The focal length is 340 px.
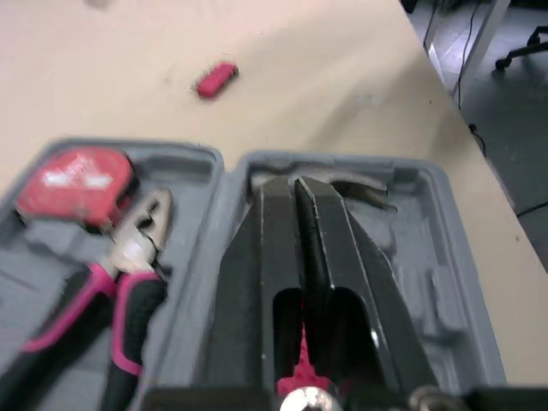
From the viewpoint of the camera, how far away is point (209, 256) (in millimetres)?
175

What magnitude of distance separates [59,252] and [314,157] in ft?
0.50

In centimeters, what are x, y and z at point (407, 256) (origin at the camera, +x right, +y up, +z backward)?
(6.7, -2.6, -17.0)

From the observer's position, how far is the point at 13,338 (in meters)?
0.15

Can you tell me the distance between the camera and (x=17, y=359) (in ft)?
0.44

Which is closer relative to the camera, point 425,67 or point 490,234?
point 490,234

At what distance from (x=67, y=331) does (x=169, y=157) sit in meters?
0.12

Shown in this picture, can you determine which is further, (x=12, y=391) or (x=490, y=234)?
(x=490, y=234)

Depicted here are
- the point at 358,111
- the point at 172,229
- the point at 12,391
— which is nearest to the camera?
the point at 12,391

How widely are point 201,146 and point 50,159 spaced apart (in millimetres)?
108

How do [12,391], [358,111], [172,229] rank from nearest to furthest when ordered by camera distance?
1. [12,391]
2. [172,229]
3. [358,111]

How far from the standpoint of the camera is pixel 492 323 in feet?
0.51

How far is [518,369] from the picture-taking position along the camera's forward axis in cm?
14.0

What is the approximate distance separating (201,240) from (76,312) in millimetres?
67

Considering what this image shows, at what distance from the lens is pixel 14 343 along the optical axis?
15.3 centimetres

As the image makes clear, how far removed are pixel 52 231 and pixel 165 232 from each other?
0.223 ft

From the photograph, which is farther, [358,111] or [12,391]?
[358,111]

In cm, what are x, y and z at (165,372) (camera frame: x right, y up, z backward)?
(-4.5, -6.8, -13.6)

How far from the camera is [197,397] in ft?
0.15

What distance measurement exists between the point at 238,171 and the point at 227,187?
0.49 inches

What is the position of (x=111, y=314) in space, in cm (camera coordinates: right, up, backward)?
(-7.8, -5.2, -15.9)

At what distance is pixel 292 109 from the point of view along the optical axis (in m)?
0.29

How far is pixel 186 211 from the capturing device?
0.20 metres
